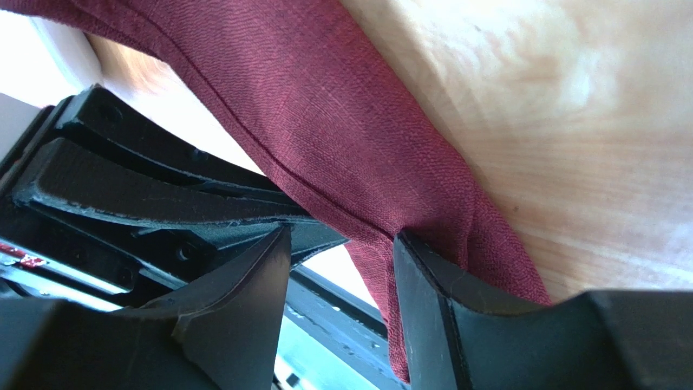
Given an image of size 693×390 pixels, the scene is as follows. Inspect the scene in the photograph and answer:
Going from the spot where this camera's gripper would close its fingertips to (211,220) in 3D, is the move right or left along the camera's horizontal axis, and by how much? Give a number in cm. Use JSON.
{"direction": "left", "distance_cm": 4.9}

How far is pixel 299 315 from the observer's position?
1.286 ft

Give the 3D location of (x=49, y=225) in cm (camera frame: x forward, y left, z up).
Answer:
(10.9, 9.3, -1.0)

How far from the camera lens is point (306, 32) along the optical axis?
0.358ft

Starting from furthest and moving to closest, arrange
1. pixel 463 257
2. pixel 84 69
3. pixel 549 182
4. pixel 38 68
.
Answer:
pixel 84 69
pixel 38 68
pixel 463 257
pixel 549 182

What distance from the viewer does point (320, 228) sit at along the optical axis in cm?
15.2

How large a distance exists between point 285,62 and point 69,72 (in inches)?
10.26

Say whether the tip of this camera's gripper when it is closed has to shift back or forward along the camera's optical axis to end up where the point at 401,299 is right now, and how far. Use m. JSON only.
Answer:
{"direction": "back", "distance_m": 0.021}

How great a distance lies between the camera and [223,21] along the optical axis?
0.121m

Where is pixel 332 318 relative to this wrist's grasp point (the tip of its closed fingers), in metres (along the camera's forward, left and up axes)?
(0.174, 0.008, -0.098)

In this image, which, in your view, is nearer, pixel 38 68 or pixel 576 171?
pixel 576 171

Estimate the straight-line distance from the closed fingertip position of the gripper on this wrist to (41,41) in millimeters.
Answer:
279

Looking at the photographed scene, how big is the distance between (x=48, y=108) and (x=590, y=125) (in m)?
0.178

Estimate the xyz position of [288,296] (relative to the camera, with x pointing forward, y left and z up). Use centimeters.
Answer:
(38.4, 5.9, -11.3)

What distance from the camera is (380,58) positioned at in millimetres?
108

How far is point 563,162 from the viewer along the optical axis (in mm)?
92

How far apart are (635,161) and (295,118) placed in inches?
3.87

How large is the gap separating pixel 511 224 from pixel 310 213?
7.4 centimetres

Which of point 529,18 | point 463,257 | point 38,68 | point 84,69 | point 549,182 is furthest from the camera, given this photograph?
point 84,69

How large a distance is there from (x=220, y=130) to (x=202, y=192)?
0.370 feet

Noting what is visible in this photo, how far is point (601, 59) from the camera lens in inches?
2.86

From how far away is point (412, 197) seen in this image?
12.1cm

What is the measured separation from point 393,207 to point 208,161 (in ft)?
0.259

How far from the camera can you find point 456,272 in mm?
93

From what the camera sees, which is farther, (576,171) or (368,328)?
(368,328)

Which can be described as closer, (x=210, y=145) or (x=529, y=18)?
(x=529, y=18)

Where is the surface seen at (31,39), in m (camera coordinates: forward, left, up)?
(0.257, 0.230, 0.114)
